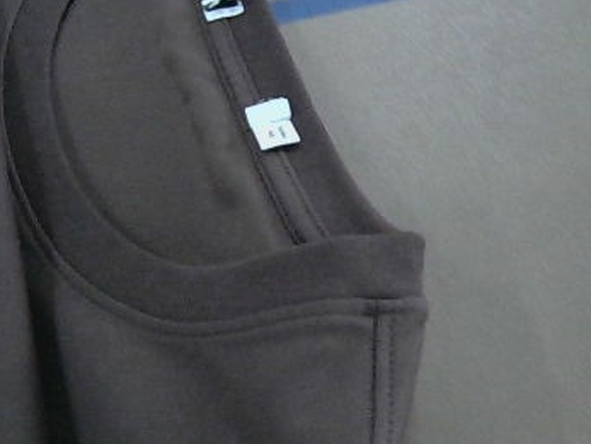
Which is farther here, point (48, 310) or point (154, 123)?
point (154, 123)

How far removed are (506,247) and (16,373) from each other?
144mm

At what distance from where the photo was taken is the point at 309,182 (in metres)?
0.236

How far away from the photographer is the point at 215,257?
0.230 meters

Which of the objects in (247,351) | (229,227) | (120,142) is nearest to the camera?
(247,351)

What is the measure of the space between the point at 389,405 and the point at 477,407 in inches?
0.96

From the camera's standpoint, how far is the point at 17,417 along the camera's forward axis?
0.215 meters

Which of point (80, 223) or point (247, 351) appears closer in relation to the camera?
point (247, 351)

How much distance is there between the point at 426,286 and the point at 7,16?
0.173m

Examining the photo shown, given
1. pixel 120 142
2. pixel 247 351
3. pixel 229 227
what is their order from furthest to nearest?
pixel 120 142 → pixel 229 227 → pixel 247 351

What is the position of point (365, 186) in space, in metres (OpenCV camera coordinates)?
(0.021, -0.011, 0.237)

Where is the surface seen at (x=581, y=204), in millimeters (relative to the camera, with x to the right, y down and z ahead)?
(82, -5, 229)

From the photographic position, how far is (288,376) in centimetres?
20.8

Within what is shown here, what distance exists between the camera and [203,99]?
252 mm

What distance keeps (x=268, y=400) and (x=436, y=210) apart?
75 mm

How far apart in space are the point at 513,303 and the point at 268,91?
99mm

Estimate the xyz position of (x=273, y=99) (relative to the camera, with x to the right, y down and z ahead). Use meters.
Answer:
(-0.007, -0.038, 0.249)

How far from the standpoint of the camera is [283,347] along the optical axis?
8.31 inches

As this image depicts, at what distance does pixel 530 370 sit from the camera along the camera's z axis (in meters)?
0.211

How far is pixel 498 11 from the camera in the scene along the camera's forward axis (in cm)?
25.9

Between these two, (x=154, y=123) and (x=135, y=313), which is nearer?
(x=135, y=313)

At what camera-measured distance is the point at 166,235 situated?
0.775 feet

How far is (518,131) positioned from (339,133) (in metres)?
0.053
